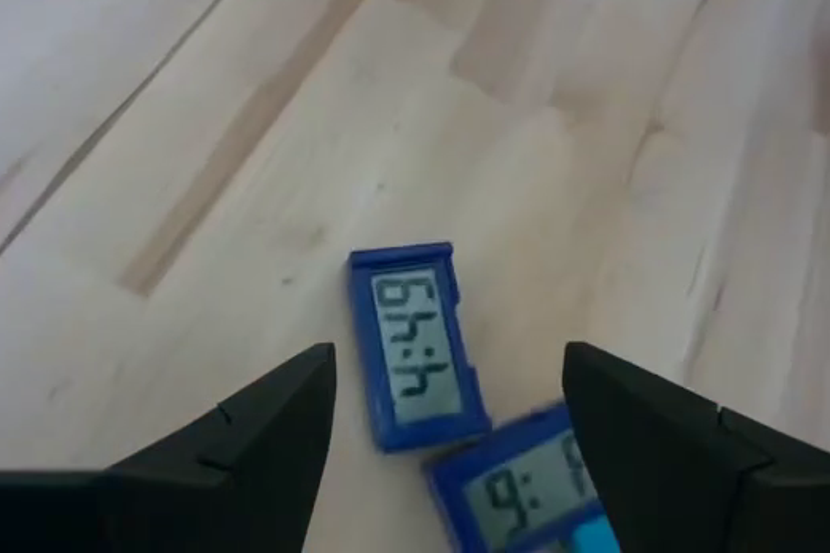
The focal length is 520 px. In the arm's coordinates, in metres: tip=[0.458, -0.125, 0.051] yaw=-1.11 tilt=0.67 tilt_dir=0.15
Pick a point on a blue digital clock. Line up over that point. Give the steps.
Blue digital clock: pixel (426, 407)
Where the gripper would land: (401, 380)
Error right in the picture ≈ 0.007 m
Error up in the picture ≈ -0.008 m
Picture right, in the arm's axes = (cos(yaw), sin(yaw)) = (cos(-1.11), sin(-1.11)) = (0.445, -0.896)
Picture up, in the arm's axes = (-sin(yaw), cos(yaw)) = (0.896, 0.445)
Move = error right * picture right + error up * picture up = 0.007 * (0.445, -0.896) + (-0.008) * (0.896, 0.445) = (-0.004, -0.010) m
Goal = tip + move = (0.458, -0.125) + (-0.004, -0.010) = (0.454, -0.135) m
Length of the move = sqrt((-0.004)^2 + (-0.010)^2) = 0.011 m
Lined up before the move (within 0.02 m)? 0.011 < 0.02, so yes
